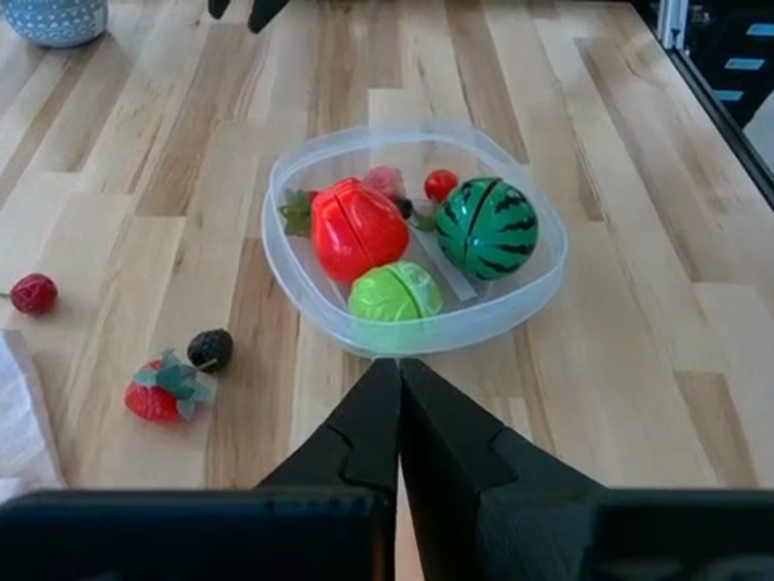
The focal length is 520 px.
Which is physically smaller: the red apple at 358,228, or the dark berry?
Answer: dark berry
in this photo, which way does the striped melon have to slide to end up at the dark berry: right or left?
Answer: left
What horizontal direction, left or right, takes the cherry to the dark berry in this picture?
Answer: right
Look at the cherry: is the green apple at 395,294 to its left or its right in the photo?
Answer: right
